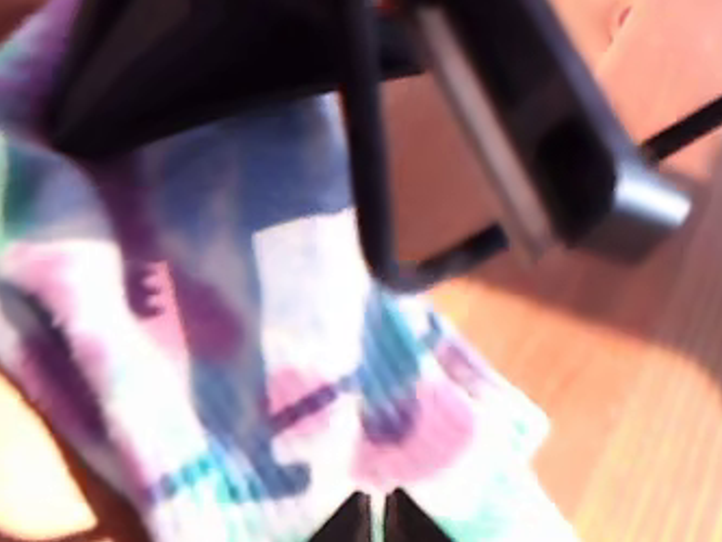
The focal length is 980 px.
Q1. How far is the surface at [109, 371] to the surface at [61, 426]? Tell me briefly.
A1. Somewhere around 0.014 m.

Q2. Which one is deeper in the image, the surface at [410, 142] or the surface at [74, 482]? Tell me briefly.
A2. The surface at [410, 142], by depth.

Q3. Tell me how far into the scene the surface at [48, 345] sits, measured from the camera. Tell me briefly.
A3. I'd estimate 0.185 m.

